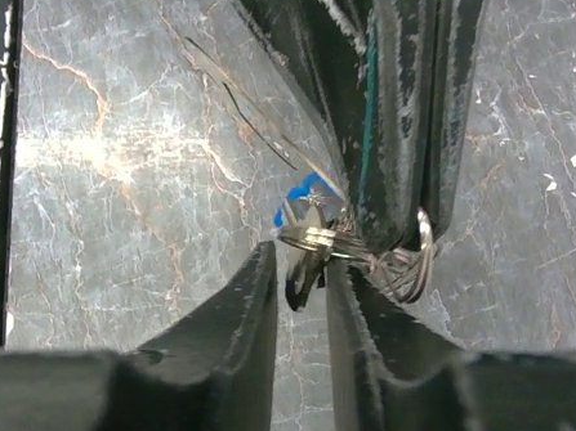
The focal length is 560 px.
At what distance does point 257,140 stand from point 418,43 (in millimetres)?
255

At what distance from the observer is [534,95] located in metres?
0.36

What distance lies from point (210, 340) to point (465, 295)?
282mm

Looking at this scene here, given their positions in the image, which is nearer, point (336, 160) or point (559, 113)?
point (336, 160)

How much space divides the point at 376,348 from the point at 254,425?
0.066ft

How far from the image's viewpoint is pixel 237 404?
0.203ft

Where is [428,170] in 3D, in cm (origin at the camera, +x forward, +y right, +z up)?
(9.8, 2.5, 0.8)

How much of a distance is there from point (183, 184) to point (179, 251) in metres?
0.04

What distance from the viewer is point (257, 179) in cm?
33.6

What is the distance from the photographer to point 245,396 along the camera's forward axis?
0.228 ft

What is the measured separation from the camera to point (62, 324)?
1.036 ft

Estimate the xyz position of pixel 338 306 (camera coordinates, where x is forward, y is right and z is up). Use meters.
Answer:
(0.102, 0.009, -0.017)

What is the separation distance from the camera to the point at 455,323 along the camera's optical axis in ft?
1.10

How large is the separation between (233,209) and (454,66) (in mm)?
250

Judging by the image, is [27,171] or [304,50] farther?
[27,171]

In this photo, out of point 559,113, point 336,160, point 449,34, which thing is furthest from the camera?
point 559,113

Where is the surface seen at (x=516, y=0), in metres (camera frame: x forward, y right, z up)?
(0.369, 0.157, 0.148)

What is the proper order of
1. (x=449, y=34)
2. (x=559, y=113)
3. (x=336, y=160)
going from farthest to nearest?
(x=559, y=113) > (x=336, y=160) > (x=449, y=34)

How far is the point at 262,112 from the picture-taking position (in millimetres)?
342

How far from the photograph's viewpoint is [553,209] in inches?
13.77

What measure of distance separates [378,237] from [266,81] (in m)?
0.26

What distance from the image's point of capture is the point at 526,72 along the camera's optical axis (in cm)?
36.2

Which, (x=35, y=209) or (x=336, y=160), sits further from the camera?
(x=35, y=209)
